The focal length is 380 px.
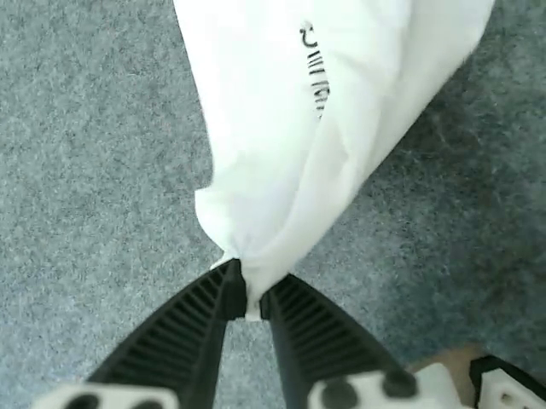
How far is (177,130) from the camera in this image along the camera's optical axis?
245 mm

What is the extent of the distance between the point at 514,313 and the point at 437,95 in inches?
4.64

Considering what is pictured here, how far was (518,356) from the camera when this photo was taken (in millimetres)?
193

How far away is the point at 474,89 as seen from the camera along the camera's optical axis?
19.6 centimetres

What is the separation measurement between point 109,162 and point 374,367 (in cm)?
23.0

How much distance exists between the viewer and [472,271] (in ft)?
0.65

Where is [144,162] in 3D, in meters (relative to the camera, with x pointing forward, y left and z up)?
(0.252, 0.083, 0.028)

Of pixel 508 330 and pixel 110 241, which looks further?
pixel 110 241

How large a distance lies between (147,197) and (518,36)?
227 millimetres

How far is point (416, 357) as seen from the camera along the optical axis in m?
0.21

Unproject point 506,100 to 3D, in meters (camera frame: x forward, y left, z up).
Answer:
(0.192, -0.116, 0.052)

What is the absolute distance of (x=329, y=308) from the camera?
0.10 meters

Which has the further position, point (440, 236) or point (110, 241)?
point (110, 241)

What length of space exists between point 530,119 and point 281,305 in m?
0.16

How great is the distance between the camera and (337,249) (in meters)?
0.22

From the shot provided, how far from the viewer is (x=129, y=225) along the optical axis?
0.26 m

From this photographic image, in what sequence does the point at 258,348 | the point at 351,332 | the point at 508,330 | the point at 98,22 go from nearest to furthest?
the point at 351,332, the point at 508,330, the point at 258,348, the point at 98,22

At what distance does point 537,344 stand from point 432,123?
123 mm

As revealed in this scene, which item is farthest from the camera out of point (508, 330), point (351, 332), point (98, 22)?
point (98, 22)

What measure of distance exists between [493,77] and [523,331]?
0.13 metres

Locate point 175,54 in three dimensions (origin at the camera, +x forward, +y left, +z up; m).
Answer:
(0.244, 0.061, 0.096)

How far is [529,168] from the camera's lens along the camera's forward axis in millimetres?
190

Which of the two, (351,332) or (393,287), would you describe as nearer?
(351,332)
